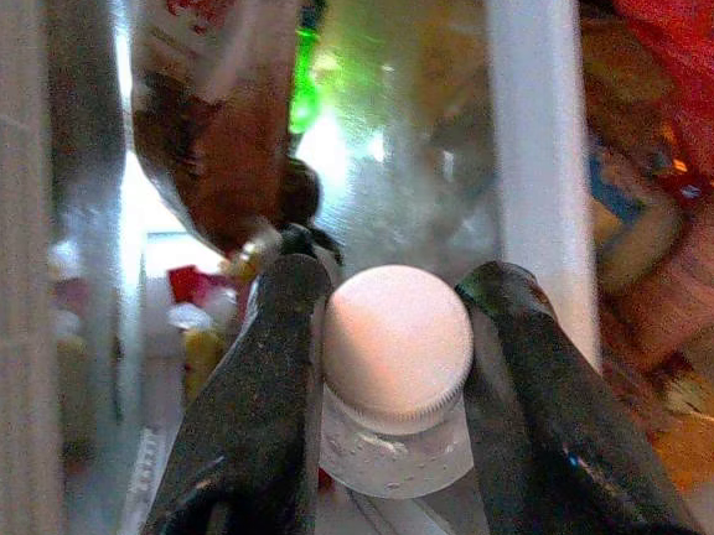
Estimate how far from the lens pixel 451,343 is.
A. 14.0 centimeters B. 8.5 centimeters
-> B.
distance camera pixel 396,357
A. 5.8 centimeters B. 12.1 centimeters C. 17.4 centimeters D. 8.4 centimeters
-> D.
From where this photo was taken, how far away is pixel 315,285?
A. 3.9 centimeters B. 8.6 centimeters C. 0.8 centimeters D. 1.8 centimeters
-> B.
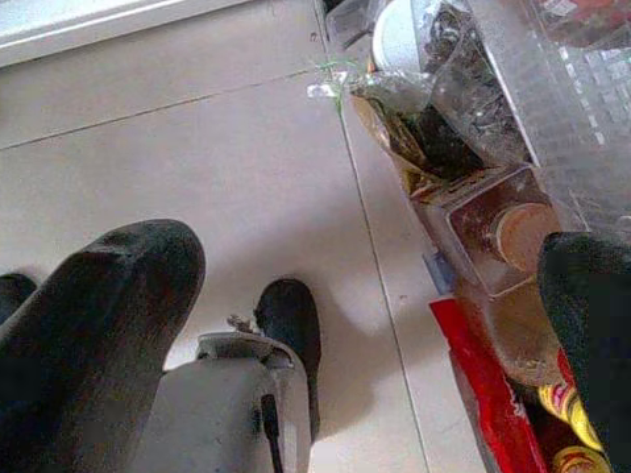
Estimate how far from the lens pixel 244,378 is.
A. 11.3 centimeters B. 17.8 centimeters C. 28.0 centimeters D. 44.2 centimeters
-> C.
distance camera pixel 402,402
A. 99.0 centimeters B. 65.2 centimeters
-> B.
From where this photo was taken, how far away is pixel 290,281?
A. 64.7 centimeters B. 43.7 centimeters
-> A.
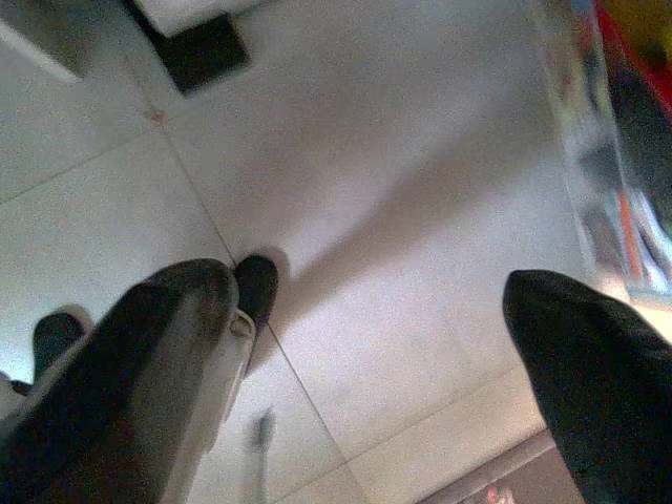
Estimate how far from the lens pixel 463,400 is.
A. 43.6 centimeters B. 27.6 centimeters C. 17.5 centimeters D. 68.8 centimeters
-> D.
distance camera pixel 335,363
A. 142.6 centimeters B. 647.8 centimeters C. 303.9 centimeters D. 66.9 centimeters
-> D.
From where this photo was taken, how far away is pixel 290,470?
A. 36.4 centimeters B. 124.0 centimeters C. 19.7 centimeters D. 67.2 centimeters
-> D.
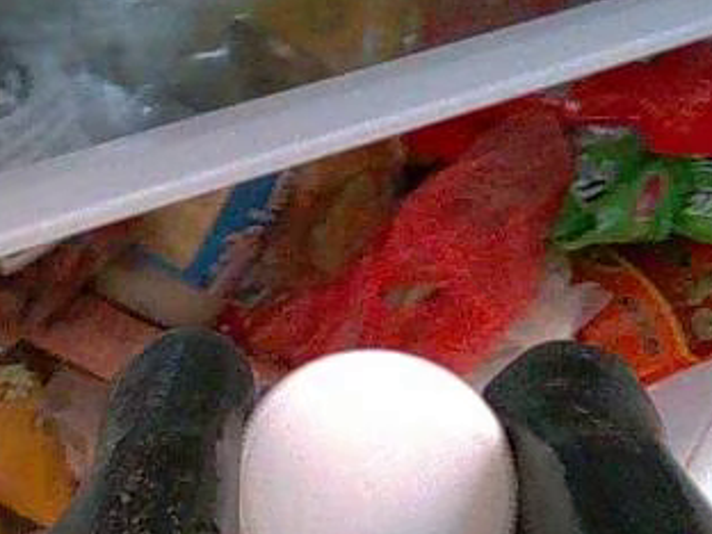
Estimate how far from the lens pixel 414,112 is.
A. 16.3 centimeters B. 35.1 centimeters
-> B.
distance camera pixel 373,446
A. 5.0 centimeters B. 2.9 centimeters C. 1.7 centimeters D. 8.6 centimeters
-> D.
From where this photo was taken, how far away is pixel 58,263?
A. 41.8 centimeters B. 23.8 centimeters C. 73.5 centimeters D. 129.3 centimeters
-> A.
